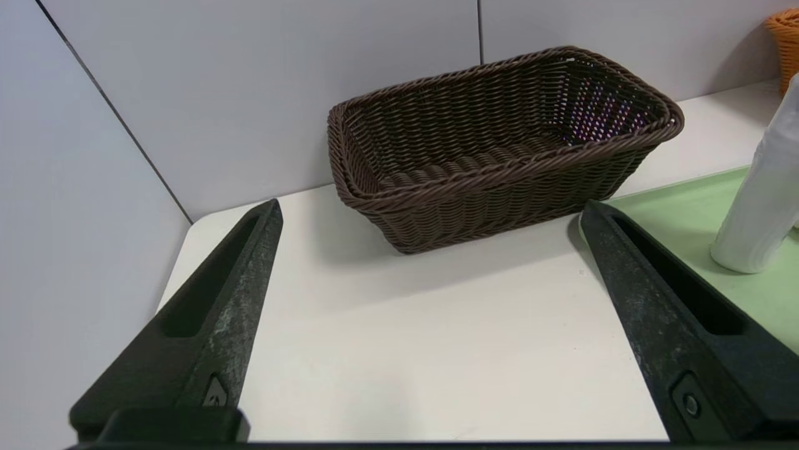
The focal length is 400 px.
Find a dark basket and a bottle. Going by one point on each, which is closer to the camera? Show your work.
Dark basket: at (478, 149), depth ≈ 49.6 cm
Bottle: at (764, 210), depth ≈ 27.8 cm
Compare the depths: 27.8 < 49.6
Closer: bottle
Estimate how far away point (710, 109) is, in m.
0.49
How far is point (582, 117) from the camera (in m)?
0.45
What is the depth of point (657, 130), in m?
0.32
